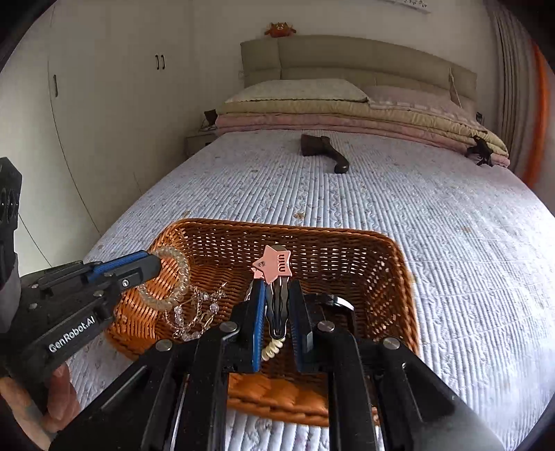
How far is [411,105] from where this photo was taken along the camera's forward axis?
751 mm

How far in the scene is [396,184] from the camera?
1.461 feet

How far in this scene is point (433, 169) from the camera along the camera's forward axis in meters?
0.532

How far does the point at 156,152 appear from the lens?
125.0 cm

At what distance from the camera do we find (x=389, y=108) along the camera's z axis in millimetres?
773

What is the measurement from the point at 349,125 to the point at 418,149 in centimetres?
32.8

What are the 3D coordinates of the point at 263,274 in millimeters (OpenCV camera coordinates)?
(-8, 25, 121)

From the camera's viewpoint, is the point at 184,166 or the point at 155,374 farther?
the point at 184,166

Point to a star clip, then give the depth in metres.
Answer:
(276,265), 0.123 metres

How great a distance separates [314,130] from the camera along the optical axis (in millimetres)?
875

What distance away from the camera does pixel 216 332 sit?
72 millimetres

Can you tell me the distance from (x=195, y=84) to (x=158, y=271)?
6.463ft

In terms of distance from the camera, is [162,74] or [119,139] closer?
[119,139]

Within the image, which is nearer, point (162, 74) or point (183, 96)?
point (162, 74)

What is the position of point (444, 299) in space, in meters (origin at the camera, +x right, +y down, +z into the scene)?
(0.221, 0.090, 0.207)

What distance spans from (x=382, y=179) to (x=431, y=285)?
0.318 m

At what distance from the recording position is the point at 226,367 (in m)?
0.061

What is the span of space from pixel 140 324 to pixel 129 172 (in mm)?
1244
